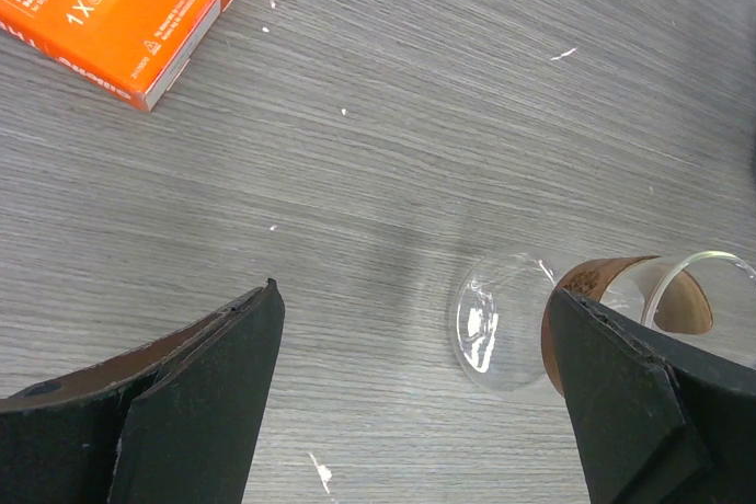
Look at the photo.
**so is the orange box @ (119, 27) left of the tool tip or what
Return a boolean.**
true

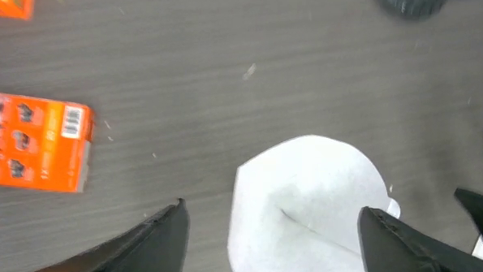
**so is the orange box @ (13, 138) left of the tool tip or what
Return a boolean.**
true

